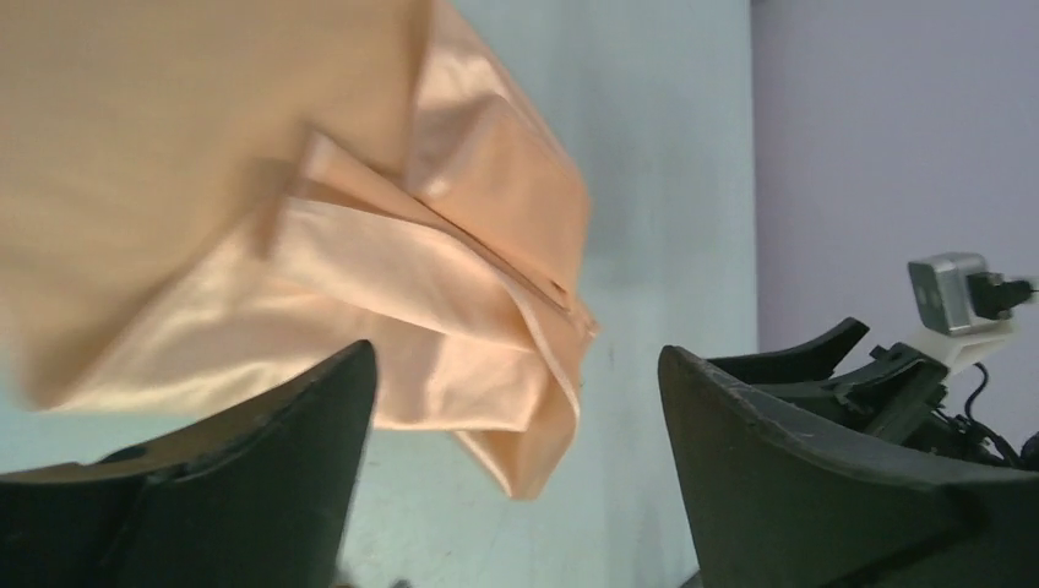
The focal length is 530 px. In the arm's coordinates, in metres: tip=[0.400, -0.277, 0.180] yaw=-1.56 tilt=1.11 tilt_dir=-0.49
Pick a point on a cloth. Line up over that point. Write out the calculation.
Cloth: pixel (293, 189)
Spot straight below the gripper: (295, 338)
Error right in the image ~ -0.002 m
Error up in the image ~ 0.075 m
Image right, in the arm's axes = (cos(yaw), sin(yaw)) = (cos(-1.56), sin(-1.56)) = (0.011, -1.000)
Image up, in the arm's axes = (-sin(yaw), cos(yaw)) = (1.000, 0.011)
Move = error right * image right + error up * image up = -0.002 * (0.011, -1.000) + 0.075 * (1.000, 0.011) = (0.075, 0.003) m
Goal = tip + move = (0.400, -0.277) + (0.075, 0.003) = (0.475, -0.274) m
Distance to move = sqrt(0.075**2 + 0.003**2) = 0.075 m
Lined up to begin with (within 0.02 m)? 0.075 >= 0.02, so no
